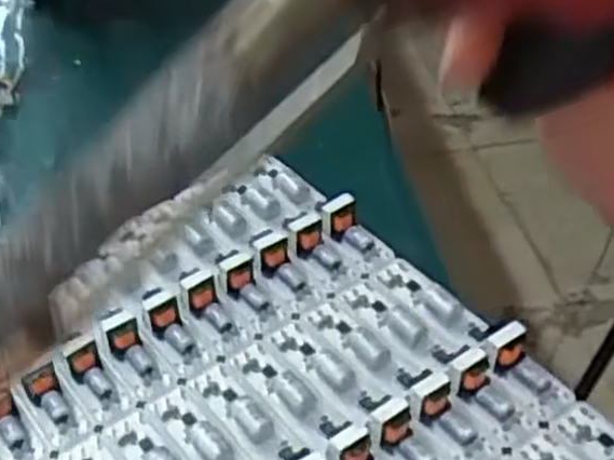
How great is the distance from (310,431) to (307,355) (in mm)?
29

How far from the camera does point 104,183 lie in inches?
4.91

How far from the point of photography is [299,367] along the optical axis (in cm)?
26.9

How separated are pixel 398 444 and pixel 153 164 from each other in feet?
0.48

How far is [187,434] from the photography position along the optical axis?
0.25 meters

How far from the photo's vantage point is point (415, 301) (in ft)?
0.95

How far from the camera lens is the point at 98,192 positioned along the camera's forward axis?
0.12m

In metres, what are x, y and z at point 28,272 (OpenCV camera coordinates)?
(-0.041, 0.006, 0.123)

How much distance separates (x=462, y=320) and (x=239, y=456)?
0.09 meters

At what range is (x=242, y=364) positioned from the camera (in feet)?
0.88

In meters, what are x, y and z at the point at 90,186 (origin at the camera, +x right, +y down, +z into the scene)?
(-0.032, -0.007, 0.125)

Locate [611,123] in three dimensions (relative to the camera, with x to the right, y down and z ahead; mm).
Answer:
(62, -22, 192)

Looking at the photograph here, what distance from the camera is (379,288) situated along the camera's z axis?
294mm

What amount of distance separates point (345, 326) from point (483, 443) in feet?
0.19

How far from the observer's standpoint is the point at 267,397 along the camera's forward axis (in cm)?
25.9

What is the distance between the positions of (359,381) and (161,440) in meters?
0.06

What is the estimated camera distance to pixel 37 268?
0.12 m
